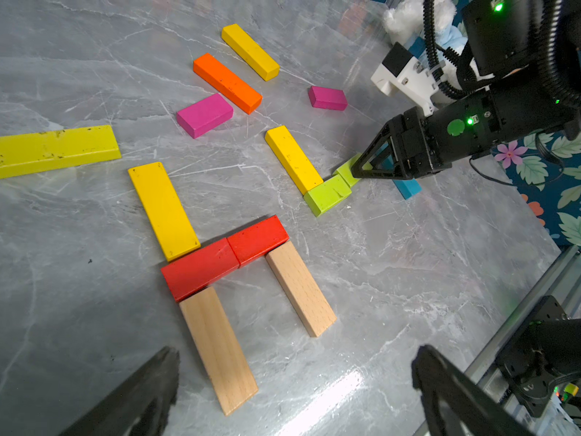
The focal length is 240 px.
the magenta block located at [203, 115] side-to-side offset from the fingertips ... left 114 mm
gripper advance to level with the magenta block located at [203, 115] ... 239 mm
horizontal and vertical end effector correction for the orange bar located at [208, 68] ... left 120 mm, then up 108 mm
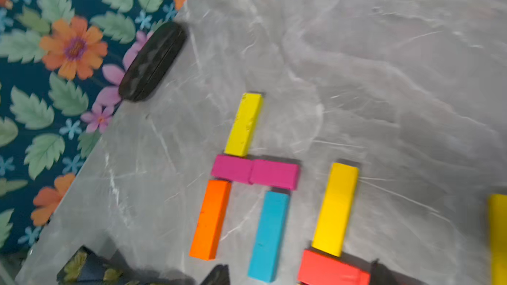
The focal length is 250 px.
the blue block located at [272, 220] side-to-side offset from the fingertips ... left 21 mm
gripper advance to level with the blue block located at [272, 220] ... 154 mm
